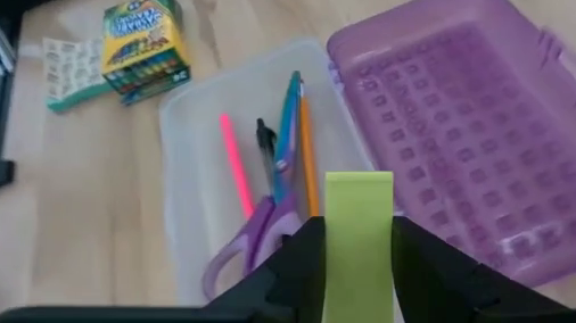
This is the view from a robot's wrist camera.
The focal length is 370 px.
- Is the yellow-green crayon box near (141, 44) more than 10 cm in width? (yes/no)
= No.
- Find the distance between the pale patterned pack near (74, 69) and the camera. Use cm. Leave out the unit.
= 37.1
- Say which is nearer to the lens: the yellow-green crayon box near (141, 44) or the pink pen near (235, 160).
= pink pen
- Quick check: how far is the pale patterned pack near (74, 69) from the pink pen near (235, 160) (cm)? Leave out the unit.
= 22.6
